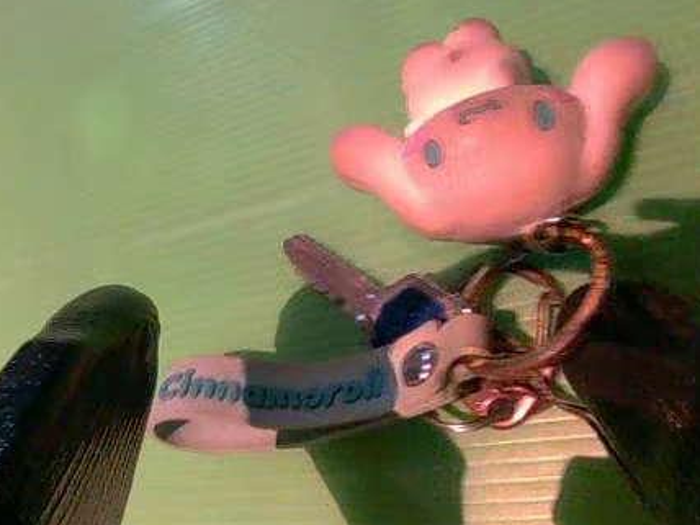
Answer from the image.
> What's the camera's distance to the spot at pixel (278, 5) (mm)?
154 mm
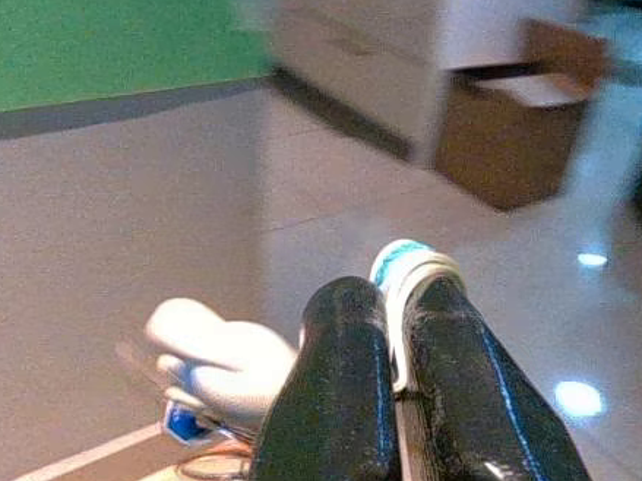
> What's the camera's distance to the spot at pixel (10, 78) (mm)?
570 mm
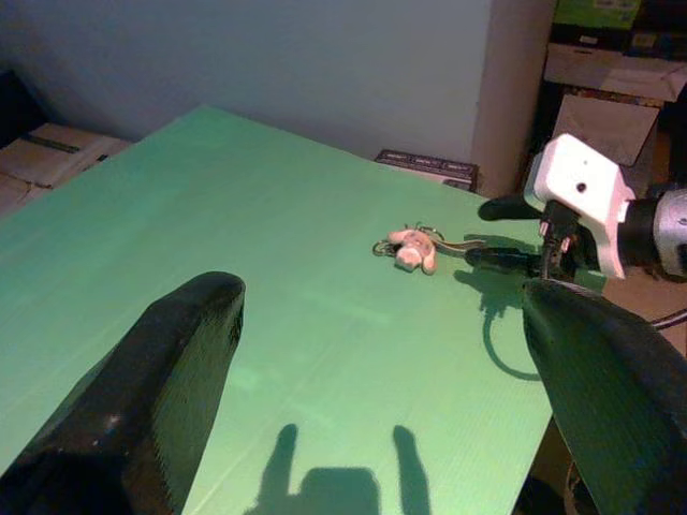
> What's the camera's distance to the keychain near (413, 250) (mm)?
402 mm
